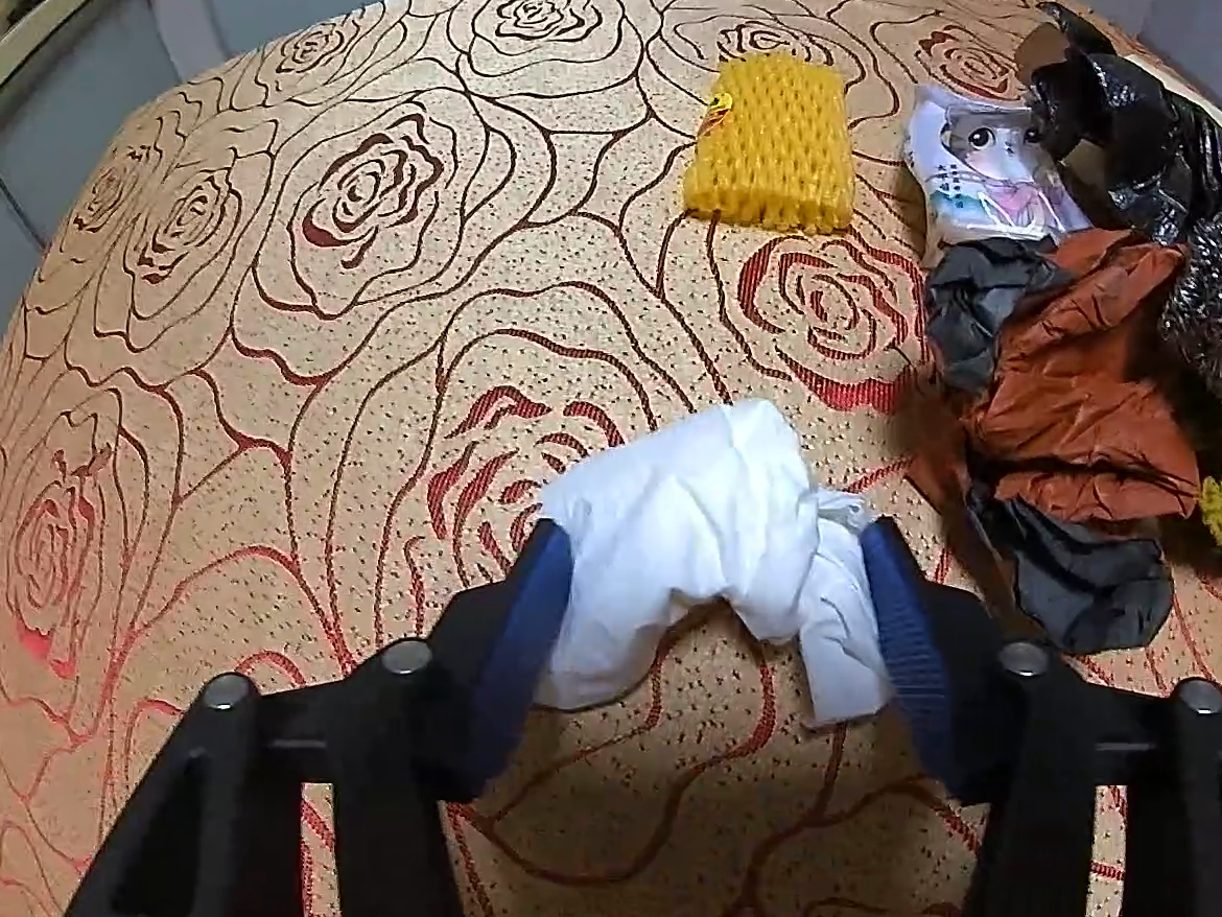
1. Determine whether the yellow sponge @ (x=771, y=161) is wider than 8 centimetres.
No
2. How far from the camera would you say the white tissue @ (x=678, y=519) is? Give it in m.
0.11
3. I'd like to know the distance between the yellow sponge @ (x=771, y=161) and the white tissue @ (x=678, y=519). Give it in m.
0.11
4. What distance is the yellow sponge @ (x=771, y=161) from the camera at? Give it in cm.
18
